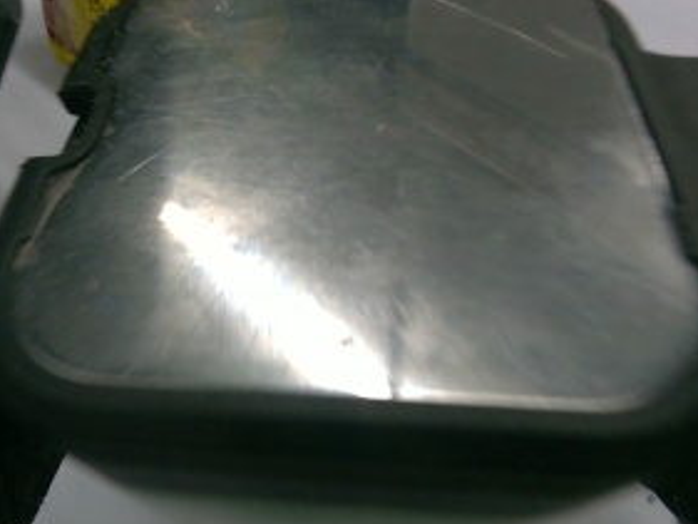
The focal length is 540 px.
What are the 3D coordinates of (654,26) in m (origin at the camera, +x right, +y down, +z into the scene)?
(0.116, -0.090, 0.220)

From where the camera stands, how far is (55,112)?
19.4 cm

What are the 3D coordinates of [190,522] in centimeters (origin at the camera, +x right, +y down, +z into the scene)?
(-3.5, 5.8, 11.6)

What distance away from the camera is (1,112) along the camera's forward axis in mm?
194

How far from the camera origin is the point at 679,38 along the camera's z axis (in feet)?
0.704

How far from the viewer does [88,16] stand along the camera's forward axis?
0.555 ft

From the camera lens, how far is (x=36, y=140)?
0.185 metres

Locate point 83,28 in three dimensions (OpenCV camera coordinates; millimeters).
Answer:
(-91, -81, 175)

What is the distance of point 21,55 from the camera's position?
0.214 meters

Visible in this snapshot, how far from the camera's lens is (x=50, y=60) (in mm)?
212

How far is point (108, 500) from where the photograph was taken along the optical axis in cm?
11.8

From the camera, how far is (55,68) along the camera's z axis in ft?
0.686
